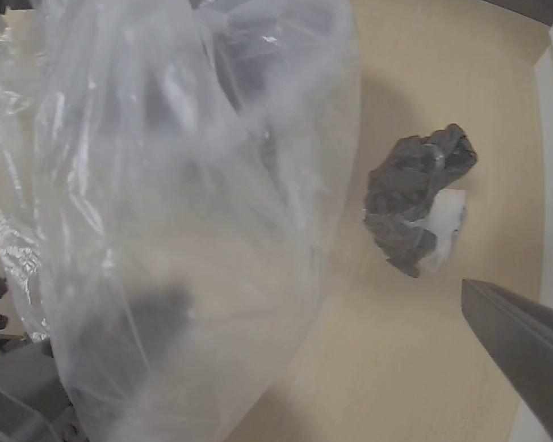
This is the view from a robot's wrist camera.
Work out whether the spot at pixel (327, 382) or the spot at pixel (535, 58) is the more distant one. Return JSON. Answer: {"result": "spot at pixel (535, 58)"}
Depth estimate for the spot at pixel (508, 91), please. (in inches) Return JSON. Answer: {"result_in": 14.7}
What is the depth separation between the spot at pixel (349, 367) and the spot at pixel (495, 29), the farther of the two? (in inches) Return JSON. Answer: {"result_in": 4.3}
Estimate the distance between the camera and the spot at pixel (532, 283). (in inches) Return JSON. Answer: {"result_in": 11.6}
